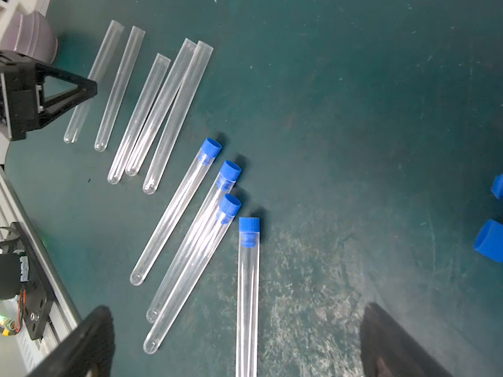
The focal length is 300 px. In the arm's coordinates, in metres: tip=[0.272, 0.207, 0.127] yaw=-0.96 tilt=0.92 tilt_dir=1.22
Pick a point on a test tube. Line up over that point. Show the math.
Test tube: pixel (211, 147)
Going straight down, the gripper lands at: (347, 282)
Gap right in the picture ~ -0.102 m
Gap up in the picture ~ 0.095 m
Picture right, in the arm's axes = (cos(yaw), sin(yaw)) = (cos(-0.96), sin(-0.96)) = (0.574, -0.819)
Picture up, in the arm's axes = (-sin(yaw), cos(yaw)) = (0.819, 0.574)
Move = gap right * picture right + gap up * picture up = -0.102 * (0.574, -0.819) + 0.095 * (0.819, 0.574) = (0.019, 0.138) m
New position = tip + move = (0.272, 0.207) + (0.019, 0.138) = (0.291, 0.345) m
Distance to move = sqrt(0.019**2 + 0.138**2) = 0.139 m
Already lined up (within 0.02 m)? 0.139 >= 0.02, so no
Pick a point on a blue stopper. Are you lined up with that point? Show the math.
Blue stopper: pixel (500, 244)
Going straight down, the gripper lands at: (347, 282)
Gap right in the picture ~ 0.073 m
Gap up in the picture ~ 0.023 m
Picture right, in the arm's axes = (cos(yaw), sin(yaw)) = (cos(-0.96), sin(-0.96)) = (0.574, -0.819)
Picture up, in the arm's axes = (-sin(yaw), cos(yaw)) = (0.819, 0.574)
Move = gap right * picture right + gap up * picture up = 0.073 * (0.574, -0.819) + 0.023 * (0.819, 0.574) = (0.061, -0.047) m
New position = tip + move = (0.272, 0.207) + (0.061, -0.047) = (0.333, 0.160) m
Distance to move = sqrt(0.061**2 + (-0.047)**2) = 0.077 m
Lined up (within 0.02 m)? 0.077 >= 0.02, so no
